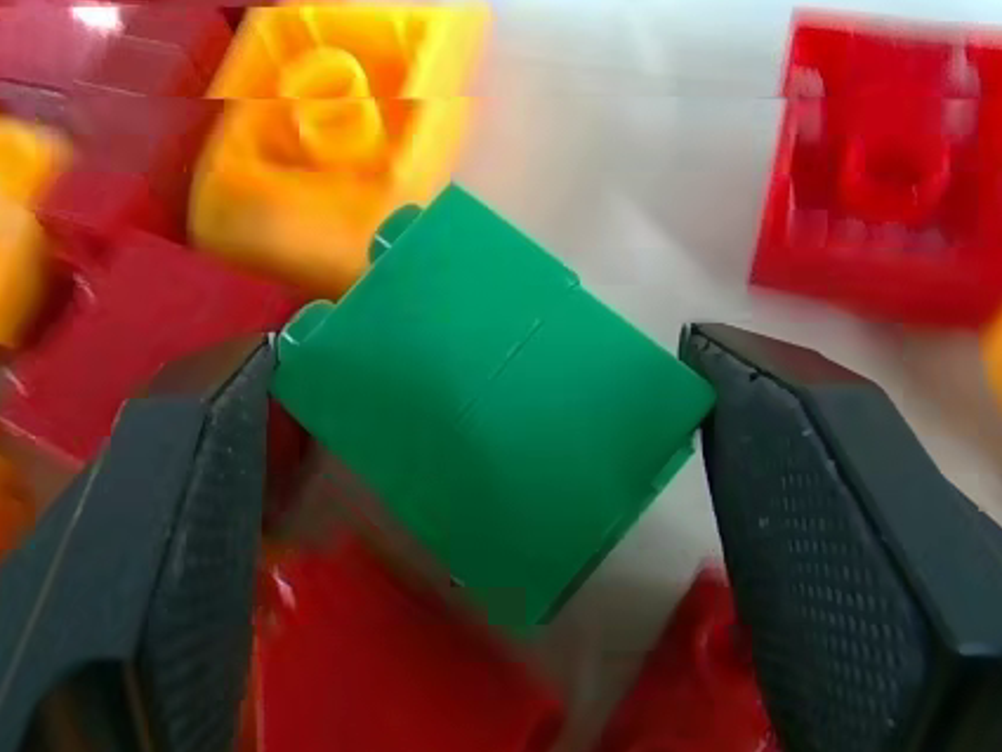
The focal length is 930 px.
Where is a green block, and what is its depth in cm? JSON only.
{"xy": [510, 416], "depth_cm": 9.7}
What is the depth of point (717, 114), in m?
0.14
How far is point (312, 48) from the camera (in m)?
0.14
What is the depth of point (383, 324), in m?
0.10
